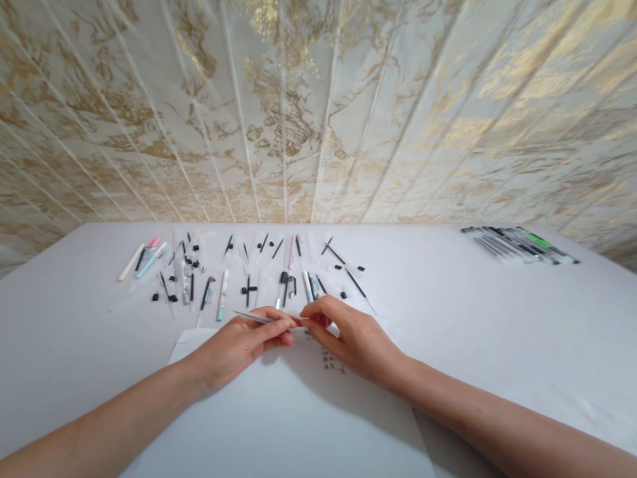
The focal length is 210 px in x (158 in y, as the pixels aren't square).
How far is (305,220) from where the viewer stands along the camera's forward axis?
1.815 feet

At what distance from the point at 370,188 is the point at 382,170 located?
5.2cm

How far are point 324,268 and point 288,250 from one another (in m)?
0.094

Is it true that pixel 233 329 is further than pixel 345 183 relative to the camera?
No

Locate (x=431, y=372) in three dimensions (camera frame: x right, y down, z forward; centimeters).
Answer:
(11.5, 18.5, 24.5)

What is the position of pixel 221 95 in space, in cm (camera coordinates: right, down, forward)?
(-14.0, -27.4, 29.1)

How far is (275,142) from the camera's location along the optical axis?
36.2 cm

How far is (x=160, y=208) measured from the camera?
454mm

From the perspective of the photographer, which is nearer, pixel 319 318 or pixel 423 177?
pixel 319 318

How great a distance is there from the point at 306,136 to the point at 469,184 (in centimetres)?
38.0

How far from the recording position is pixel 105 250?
0.384 metres

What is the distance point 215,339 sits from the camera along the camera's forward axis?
0.228 m

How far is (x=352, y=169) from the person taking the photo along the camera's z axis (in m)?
0.432

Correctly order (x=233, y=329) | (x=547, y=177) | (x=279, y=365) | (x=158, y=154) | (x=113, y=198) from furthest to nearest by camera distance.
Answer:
(x=547, y=177), (x=113, y=198), (x=158, y=154), (x=279, y=365), (x=233, y=329)

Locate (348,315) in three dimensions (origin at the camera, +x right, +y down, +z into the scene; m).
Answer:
(0.031, 0.111, 0.241)

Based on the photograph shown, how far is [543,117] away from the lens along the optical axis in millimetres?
405

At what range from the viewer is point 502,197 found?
0.592m

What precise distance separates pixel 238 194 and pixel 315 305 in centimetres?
35.2

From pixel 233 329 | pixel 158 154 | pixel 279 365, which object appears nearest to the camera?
pixel 233 329

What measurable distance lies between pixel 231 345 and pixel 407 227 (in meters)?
0.538

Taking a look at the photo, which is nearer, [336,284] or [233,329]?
[233,329]

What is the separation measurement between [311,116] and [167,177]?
1.009 ft

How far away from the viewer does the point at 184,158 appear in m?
0.360
